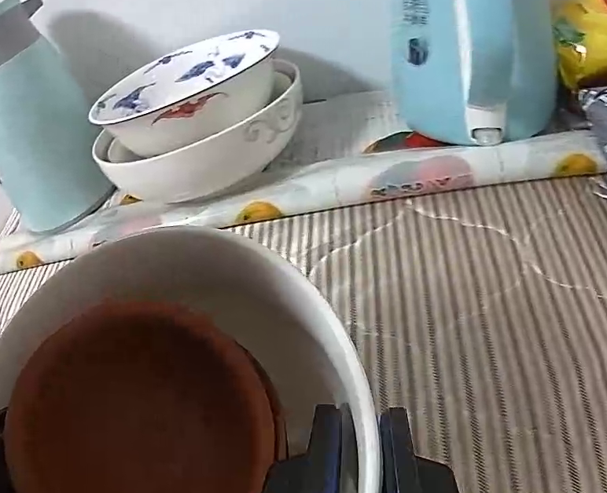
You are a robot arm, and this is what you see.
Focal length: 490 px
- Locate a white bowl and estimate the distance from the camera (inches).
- [209, 265], 5 in
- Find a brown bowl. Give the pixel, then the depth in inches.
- [138, 414], 5 in
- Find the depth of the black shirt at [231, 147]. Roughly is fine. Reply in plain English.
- I can't see the black shirt here.
